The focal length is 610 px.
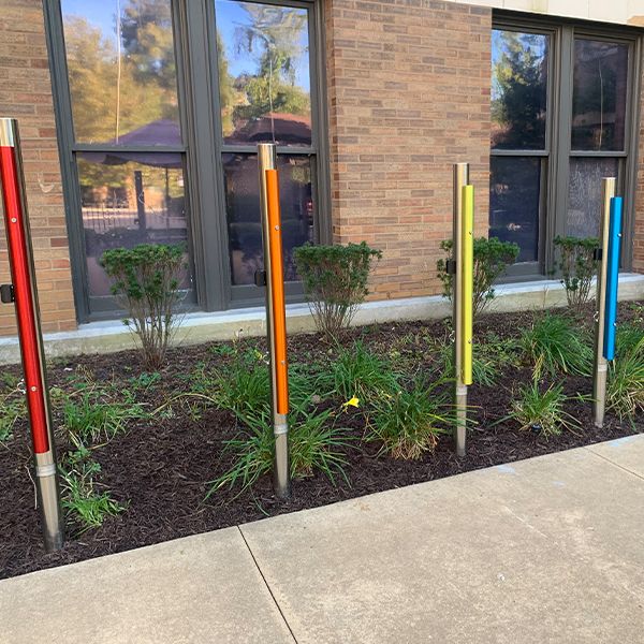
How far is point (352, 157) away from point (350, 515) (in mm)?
4117

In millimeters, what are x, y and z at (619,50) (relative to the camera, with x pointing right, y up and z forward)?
(3771, 3431, 7719)

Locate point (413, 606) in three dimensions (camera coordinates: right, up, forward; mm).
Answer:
(349, -1084, 2320)

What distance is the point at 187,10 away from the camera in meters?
5.54

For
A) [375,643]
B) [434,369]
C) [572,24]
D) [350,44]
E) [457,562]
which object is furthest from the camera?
[572,24]

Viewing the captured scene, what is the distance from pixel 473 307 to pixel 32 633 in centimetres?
465

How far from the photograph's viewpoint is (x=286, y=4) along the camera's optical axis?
19.6 ft

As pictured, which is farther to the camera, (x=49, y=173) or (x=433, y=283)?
(x=433, y=283)

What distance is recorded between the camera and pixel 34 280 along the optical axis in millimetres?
2527

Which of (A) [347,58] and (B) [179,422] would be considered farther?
(A) [347,58]

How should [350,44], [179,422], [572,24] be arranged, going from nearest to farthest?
[179,422] → [350,44] → [572,24]

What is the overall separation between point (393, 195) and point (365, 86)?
3.69 ft

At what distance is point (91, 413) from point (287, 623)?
2065 mm

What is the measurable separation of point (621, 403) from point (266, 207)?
9.89ft

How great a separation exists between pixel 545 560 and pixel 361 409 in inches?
66.5

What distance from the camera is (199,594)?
2.40 meters

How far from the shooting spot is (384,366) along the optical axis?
4.66 m

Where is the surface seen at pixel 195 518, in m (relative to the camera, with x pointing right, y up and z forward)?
(-0.61, -0.96, 2.96)

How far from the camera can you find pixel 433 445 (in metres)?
3.66

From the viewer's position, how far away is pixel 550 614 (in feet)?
7.44

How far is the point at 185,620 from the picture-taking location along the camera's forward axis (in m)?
2.24

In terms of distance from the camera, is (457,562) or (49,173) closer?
(457,562)

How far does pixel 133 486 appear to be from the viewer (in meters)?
3.21
